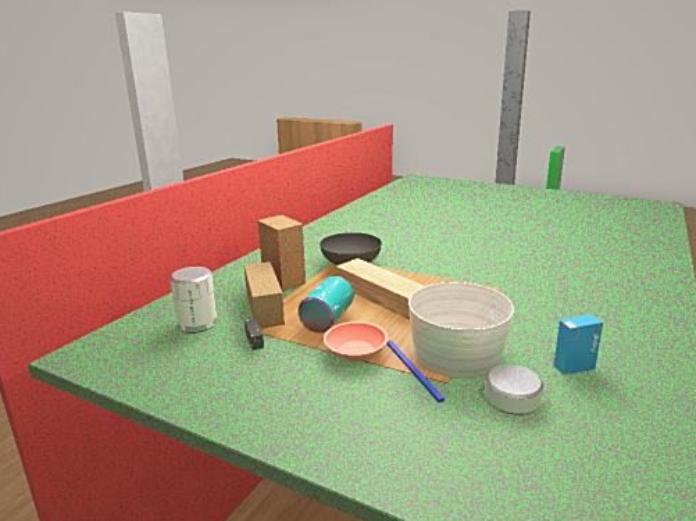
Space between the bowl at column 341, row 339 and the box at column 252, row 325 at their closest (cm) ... 10.9
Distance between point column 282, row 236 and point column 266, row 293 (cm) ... 17.2
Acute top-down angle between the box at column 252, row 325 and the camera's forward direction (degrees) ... 21
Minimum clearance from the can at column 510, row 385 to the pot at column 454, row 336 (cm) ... 1.7
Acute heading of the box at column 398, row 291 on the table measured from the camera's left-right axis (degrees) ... 50
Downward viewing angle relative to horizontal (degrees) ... 22
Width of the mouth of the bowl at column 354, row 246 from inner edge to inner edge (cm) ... 15.1
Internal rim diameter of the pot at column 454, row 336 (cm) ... 17.2
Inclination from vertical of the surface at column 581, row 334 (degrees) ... 1
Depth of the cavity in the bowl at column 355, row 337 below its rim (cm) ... 2.6
